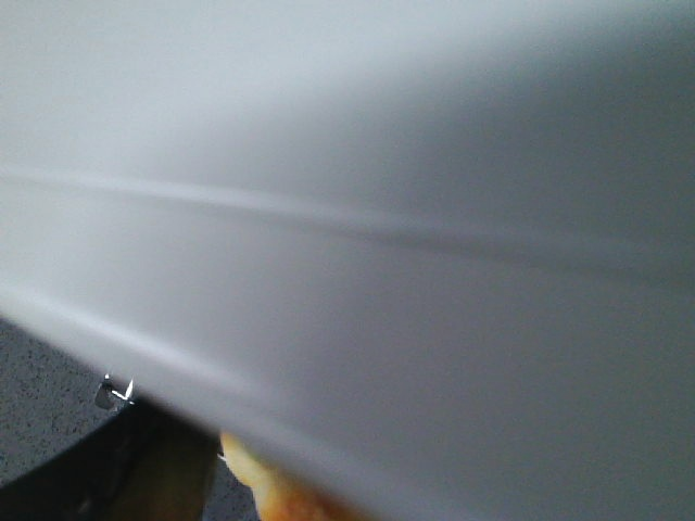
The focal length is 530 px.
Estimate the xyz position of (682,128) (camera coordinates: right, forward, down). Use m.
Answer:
(0.089, 0.141, -0.031)

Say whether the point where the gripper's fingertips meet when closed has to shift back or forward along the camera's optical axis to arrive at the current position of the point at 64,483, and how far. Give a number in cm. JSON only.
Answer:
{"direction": "back", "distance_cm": 4.6}

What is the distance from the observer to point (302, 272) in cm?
17.7

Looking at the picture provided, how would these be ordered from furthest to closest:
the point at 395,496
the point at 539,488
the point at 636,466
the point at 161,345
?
1. the point at 161,345
2. the point at 395,496
3. the point at 539,488
4. the point at 636,466

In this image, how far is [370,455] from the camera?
14.1cm

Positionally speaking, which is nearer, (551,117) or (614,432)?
(614,432)

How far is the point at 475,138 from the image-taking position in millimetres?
167

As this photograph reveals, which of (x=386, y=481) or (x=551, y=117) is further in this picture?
(x=551, y=117)

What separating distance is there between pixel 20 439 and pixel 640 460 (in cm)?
42.1

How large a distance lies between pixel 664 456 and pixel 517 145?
0.344 ft

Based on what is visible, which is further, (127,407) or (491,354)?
(491,354)

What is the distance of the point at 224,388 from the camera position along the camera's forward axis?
17.5 centimetres

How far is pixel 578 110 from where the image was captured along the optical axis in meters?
0.158

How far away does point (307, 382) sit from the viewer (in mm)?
160

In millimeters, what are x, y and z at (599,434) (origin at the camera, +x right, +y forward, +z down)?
(38, 80, 28)

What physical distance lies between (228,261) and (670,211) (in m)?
0.139

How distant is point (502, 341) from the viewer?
0.137 m

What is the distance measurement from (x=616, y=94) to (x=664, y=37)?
2.7cm

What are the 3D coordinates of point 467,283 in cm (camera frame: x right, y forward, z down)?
(3.4, 14.9, 1.0)

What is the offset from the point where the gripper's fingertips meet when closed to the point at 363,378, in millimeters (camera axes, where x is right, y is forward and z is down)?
(2, 34, 5)

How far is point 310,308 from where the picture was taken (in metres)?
0.171

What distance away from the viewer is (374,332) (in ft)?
0.511

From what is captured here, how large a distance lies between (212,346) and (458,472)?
96mm

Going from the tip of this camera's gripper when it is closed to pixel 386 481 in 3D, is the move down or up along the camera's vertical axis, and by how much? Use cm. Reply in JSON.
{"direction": "down", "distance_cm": 2.7}

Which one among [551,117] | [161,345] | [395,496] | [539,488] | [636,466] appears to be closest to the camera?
[636,466]

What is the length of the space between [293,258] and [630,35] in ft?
0.419

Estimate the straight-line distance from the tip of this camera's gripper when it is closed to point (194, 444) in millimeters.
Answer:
35
